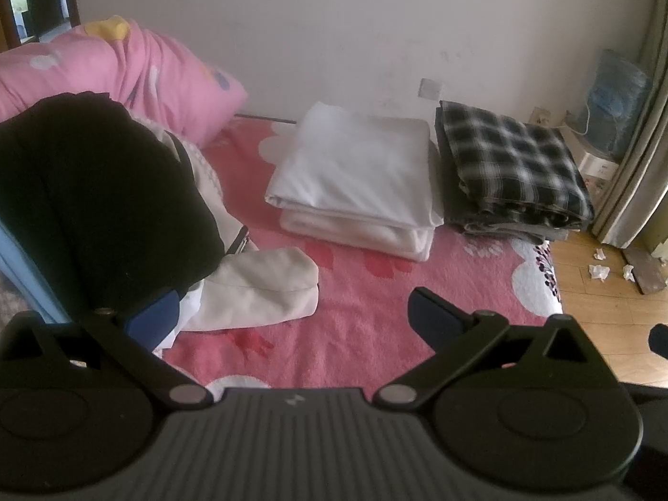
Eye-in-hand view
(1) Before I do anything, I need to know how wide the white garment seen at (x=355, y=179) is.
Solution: 24.0 centimetres
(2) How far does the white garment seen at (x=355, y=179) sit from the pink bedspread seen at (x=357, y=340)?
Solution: 23.5 centimetres
